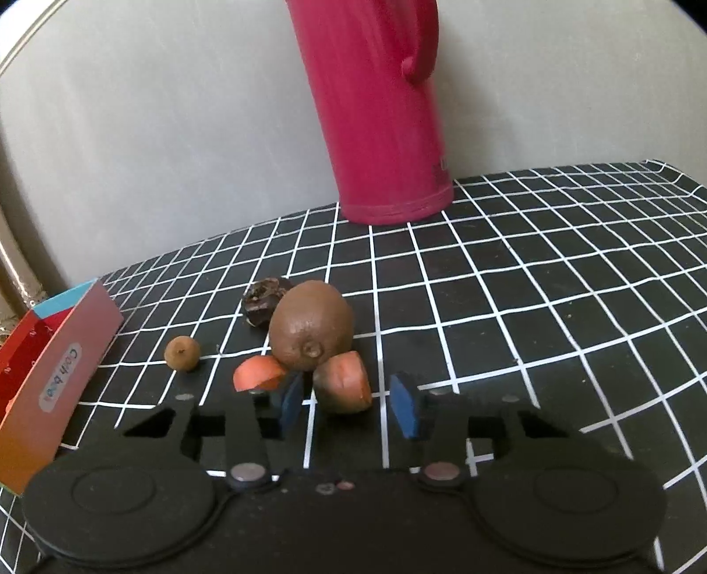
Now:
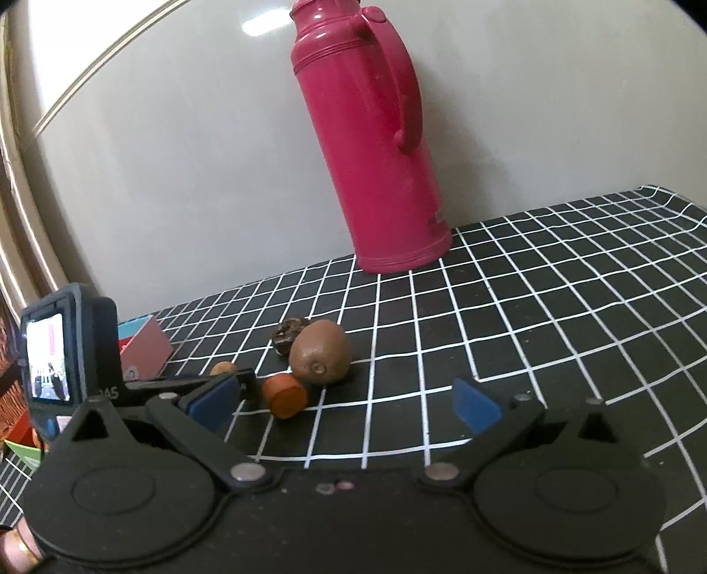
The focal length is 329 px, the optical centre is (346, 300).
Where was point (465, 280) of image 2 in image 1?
[478, 237]
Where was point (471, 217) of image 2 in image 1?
[473, 168]
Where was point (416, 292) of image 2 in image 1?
[421, 249]
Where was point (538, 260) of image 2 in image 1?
[559, 222]
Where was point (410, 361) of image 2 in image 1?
[428, 336]
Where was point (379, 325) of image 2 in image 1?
[379, 287]
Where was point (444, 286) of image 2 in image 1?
[455, 243]
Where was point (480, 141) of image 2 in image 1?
[487, 88]
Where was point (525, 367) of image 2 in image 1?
[574, 349]
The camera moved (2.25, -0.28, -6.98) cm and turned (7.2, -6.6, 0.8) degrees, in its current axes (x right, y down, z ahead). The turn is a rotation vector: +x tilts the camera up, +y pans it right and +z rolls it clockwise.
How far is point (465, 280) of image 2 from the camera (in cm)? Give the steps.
In image 1: (478, 237)
Lens distortion: too large to triangulate
Estimated depth ≈ 33.2 cm
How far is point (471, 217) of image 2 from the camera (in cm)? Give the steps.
In image 1: (473, 168)
Lens distortion: too large to triangulate
Estimated depth ≈ 47.3 cm
